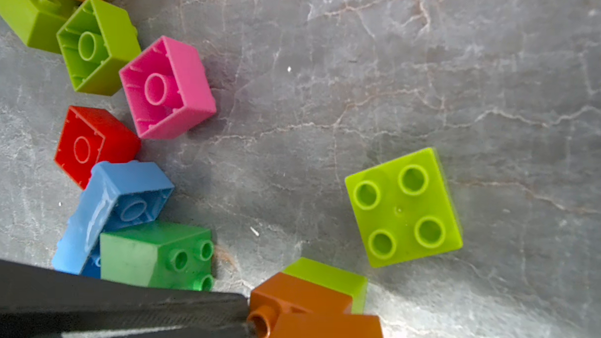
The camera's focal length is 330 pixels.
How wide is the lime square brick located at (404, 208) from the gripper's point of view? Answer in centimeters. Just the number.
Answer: 3.2
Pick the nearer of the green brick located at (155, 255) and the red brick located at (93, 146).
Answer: green brick
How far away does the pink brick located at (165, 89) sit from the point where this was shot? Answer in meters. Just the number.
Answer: 0.147
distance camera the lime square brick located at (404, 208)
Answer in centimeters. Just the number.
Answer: 11.1
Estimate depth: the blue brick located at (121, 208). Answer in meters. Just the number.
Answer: 0.161
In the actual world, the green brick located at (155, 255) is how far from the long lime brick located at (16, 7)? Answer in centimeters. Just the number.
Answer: 14.3
